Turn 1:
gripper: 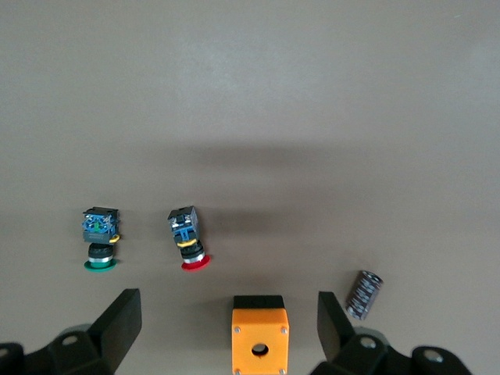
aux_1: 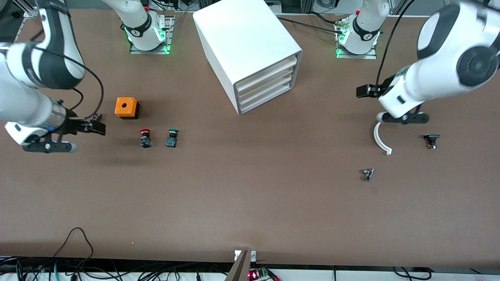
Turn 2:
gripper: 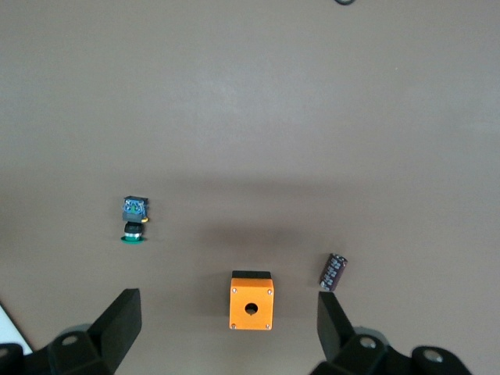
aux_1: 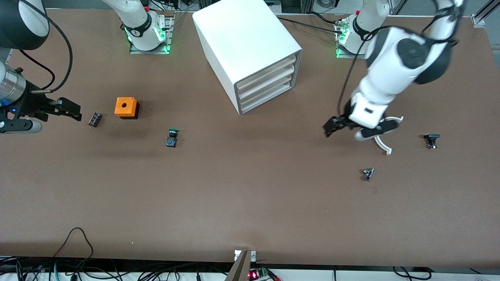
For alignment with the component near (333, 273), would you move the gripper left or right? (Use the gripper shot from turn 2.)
To line up with the component near (333, 273), the gripper must shift right.

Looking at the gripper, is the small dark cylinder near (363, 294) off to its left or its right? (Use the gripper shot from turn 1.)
Compared with the jaws, the small dark cylinder near (363, 294) is off to the right.

